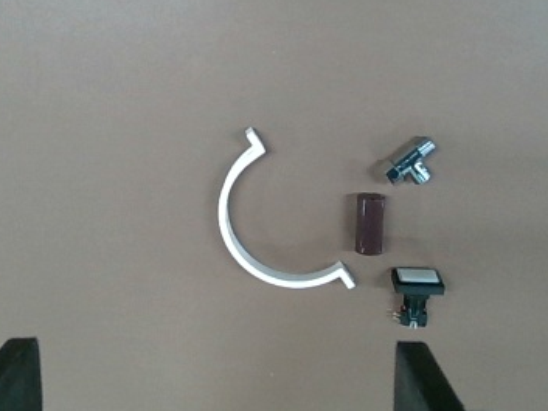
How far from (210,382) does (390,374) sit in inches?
8.00

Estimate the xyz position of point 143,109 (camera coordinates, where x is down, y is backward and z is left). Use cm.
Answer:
(-10.2, -62.7, 13.8)

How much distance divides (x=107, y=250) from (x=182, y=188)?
0.110 meters

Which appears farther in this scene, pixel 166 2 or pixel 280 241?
pixel 280 241

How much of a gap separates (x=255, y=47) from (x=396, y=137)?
0.574ft

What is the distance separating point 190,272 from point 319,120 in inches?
8.61

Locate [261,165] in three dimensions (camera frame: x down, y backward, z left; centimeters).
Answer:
(-4.4, -64.0, 1.4)

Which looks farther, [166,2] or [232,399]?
[232,399]

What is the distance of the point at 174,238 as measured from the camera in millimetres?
662

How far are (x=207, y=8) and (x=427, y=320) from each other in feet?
1.352

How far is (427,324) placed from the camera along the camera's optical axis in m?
0.683

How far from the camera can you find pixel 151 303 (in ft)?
2.235

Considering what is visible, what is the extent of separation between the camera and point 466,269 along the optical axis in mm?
666

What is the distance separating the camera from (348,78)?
616 mm

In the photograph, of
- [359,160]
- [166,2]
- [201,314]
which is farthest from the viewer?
[201,314]

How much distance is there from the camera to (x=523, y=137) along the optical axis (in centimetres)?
63.0

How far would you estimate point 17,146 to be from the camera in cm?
63.9

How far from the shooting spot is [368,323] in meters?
0.683

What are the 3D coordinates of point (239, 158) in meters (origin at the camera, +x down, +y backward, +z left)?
(-0.049, -0.624, 0.036)

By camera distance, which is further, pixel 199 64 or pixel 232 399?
pixel 232 399

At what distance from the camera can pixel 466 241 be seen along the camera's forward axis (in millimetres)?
658

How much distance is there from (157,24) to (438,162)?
1.073 feet

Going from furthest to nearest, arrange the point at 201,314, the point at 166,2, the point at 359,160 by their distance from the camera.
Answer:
1. the point at 201,314
2. the point at 359,160
3. the point at 166,2
